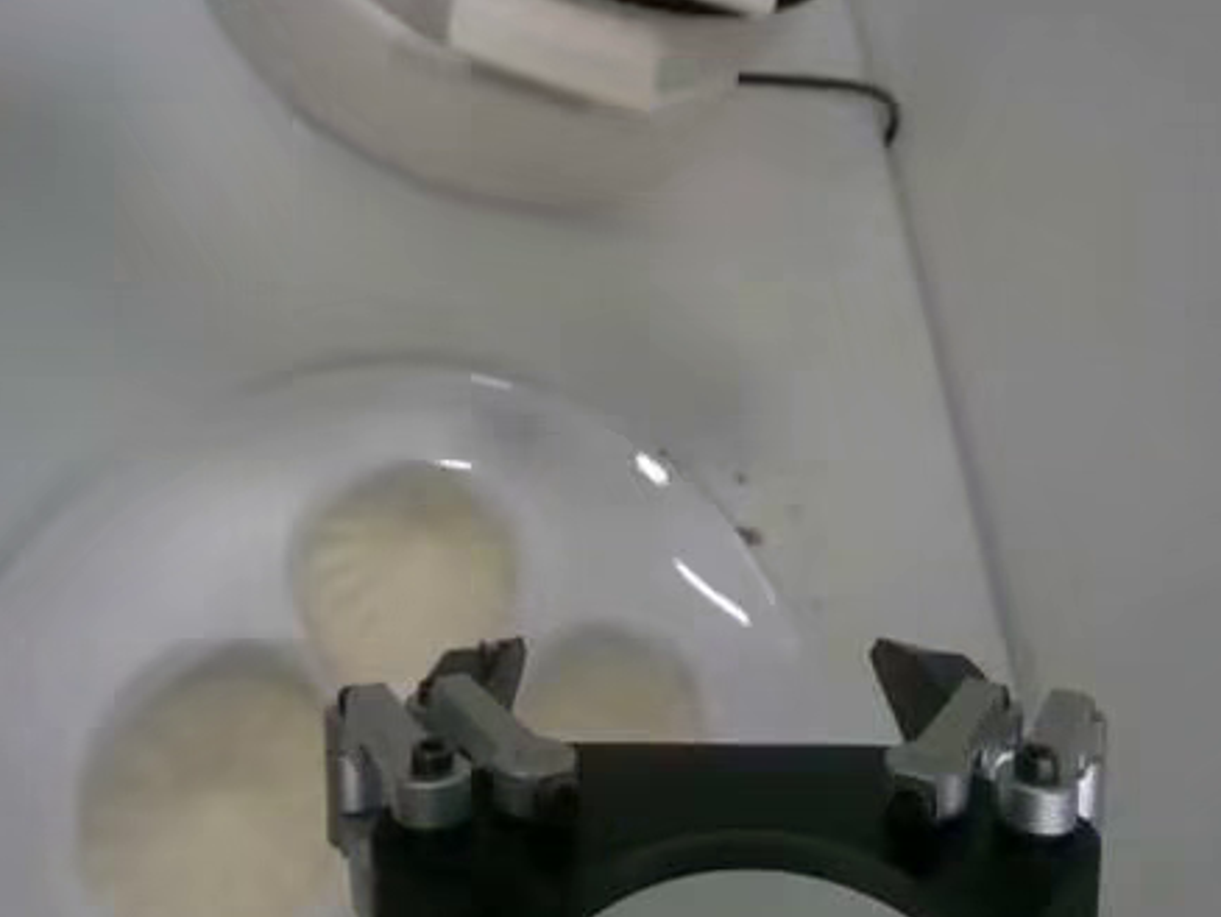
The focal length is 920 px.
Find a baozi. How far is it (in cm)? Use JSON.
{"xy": [402, 564], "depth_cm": 35.4}
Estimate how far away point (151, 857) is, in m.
0.290
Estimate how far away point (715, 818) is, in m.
0.146
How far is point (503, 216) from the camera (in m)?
0.435
